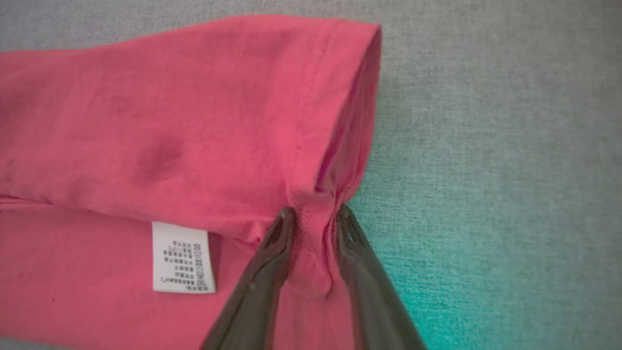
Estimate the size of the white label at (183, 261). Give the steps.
Real span ≈ 2.7 cm
Opposite edges: (183, 227), (184, 293)
Span in pixels = sqrt((184 - 183)^2 + (293 - 227)^2) = 66 px
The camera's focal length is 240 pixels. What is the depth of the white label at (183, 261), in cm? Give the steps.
Depth = focal length * real span / span in pixels = 240 * 2.7 / 66 = 9.8 cm
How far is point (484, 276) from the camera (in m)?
0.09
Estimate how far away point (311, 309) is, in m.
0.09
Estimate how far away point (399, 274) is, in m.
0.09
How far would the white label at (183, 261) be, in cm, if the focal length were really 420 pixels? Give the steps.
Depth = focal length * real span / span in pixels = 420 * 2.7 / 66 = 17.2 cm
